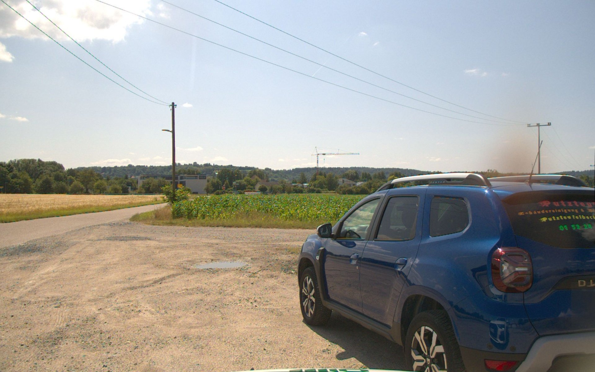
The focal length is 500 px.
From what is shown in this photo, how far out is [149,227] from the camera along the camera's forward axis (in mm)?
20766

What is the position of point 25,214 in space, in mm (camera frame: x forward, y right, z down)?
(28970, -16052, 1730)

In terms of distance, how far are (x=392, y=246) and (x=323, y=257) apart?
1548 millimetres

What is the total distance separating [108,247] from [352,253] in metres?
10.4

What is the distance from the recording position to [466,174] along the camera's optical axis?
13.0 feet

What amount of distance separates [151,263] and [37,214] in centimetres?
2266

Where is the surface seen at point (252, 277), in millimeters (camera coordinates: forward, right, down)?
(9216, -916, 1667)

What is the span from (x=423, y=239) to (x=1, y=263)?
32.6 ft

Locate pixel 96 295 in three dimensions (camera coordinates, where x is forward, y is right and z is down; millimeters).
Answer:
(7621, -3139, 1639)

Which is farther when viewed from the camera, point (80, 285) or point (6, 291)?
point (80, 285)

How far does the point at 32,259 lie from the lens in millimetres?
11099

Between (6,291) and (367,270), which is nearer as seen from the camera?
(367,270)

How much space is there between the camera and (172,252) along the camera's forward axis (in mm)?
12845

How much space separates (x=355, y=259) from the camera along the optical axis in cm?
511

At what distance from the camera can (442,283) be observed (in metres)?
3.55

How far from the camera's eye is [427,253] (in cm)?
381

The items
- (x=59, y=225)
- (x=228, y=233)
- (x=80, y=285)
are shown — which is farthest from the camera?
(x=59, y=225)

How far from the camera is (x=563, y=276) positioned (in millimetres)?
3091

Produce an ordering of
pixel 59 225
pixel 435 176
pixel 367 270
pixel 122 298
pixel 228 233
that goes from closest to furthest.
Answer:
1. pixel 435 176
2. pixel 367 270
3. pixel 122 298
4. pixel 228 233
5. pixel 59 225

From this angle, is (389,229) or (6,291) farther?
(6,291)

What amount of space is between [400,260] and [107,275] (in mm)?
6990

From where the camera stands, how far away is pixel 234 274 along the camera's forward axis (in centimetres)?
956

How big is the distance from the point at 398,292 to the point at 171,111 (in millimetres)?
38877
